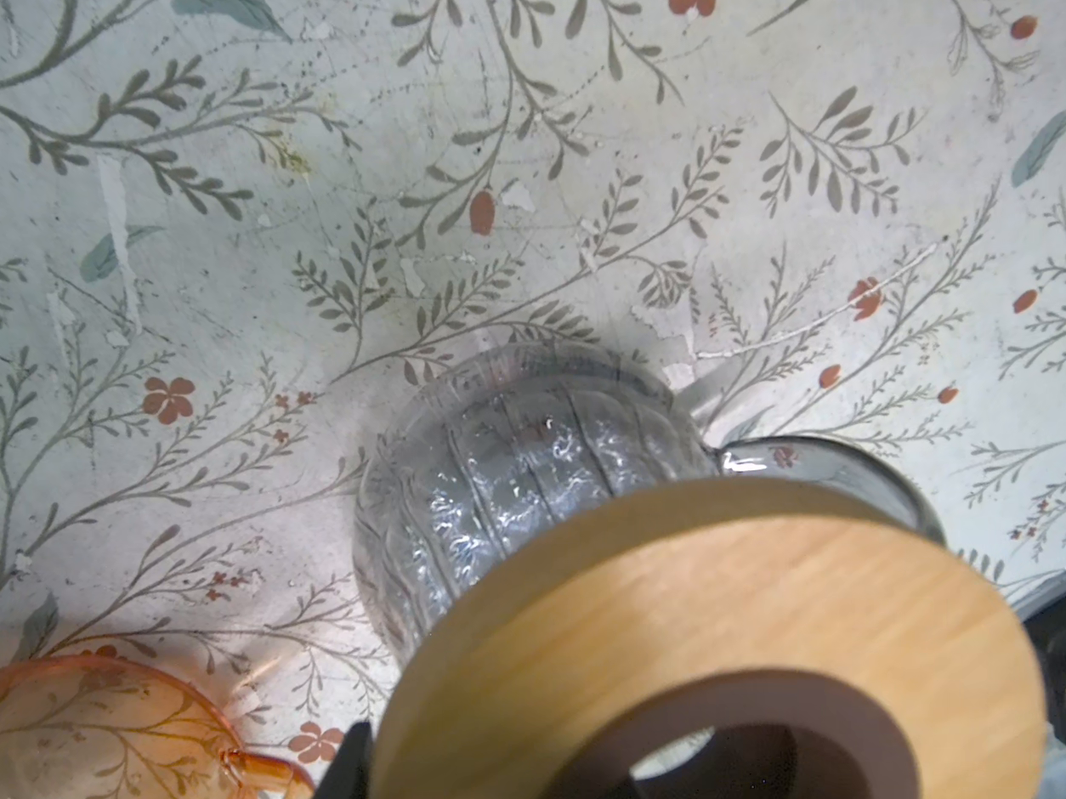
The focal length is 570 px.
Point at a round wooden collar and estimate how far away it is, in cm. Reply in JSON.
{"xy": [734, 603], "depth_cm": 6.9}
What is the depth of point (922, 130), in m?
0.173
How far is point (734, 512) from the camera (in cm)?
6.7
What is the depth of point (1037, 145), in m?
0.179
